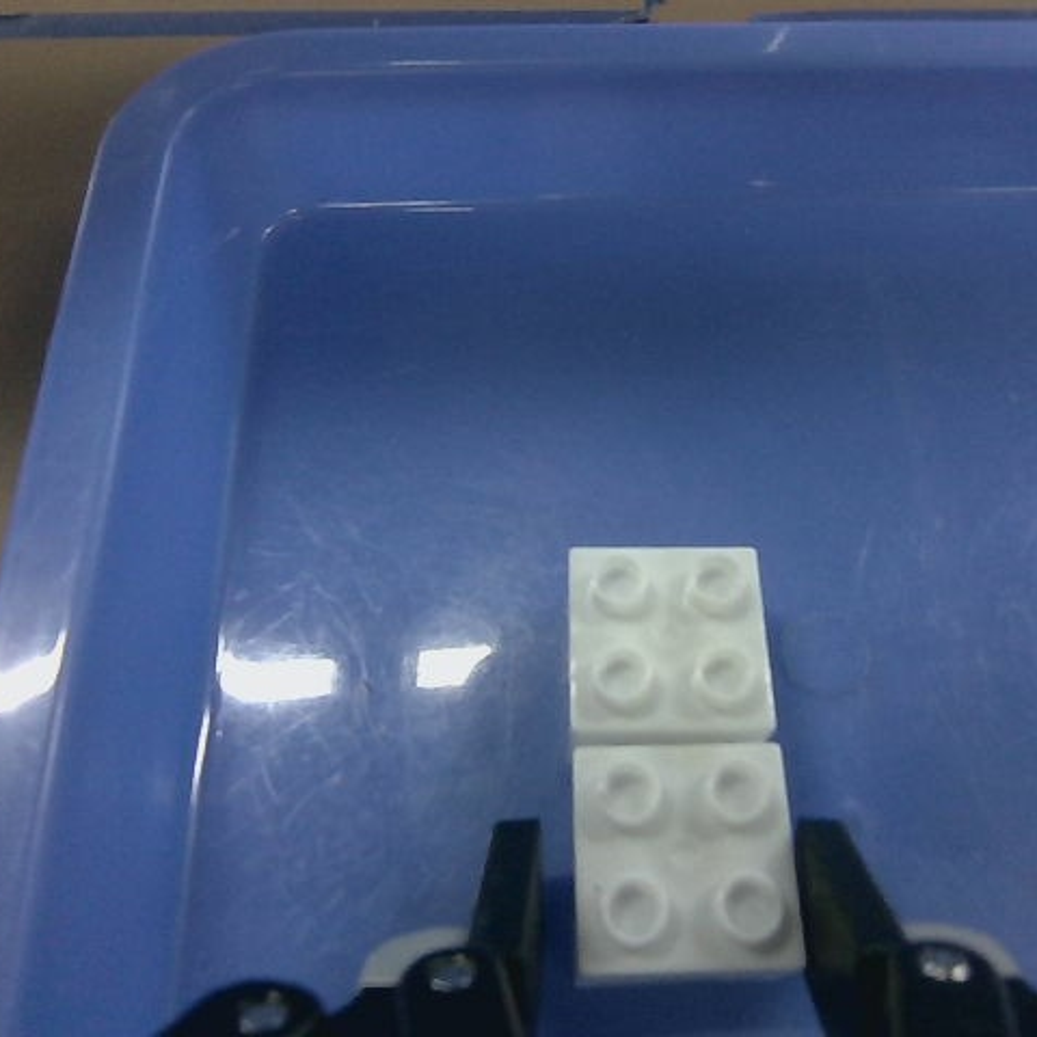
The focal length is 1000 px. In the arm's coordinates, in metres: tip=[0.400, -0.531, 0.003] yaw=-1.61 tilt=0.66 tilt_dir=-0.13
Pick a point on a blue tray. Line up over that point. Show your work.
Blue tray: at (899, 307)
Spot straight below the gripper: (669, 883)
Offset right in the image ≈ 0.057 m
Offset up in the image ≈ 0.119 m
Image right, in the arm's axes = (cos(yaw), sin(yaw)) = (cos(-1.61), sin(-1.61)) = (-0.039, -0.999)
Image up, in the arm's axes = (-sin(yaw), cos(yaw)) = (0.999, -0.039)
Move = offset right × image right + offset up × image up = 0.057 × (-0.039, -0.999) + 0.119 × (0.999, -0.039) = (0.117, -0.062) m
New position = tip + move = (0.400, -0.531) + (0.117, -0.062) = (0.517, -0.593) m
Distance to move = √(0.117² + (-0.062)²) = 0.132 m
Lined up already (within 0.02 m)? 0.132 ≥ 0.02, so no
